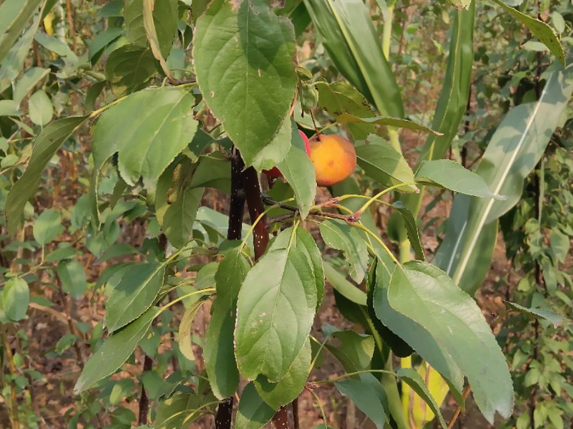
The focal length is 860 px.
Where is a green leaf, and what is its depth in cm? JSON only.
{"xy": [501, 180], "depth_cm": 54.4}
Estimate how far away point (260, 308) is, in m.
0.23
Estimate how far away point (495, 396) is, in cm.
20.7
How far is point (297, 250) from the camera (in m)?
0.23
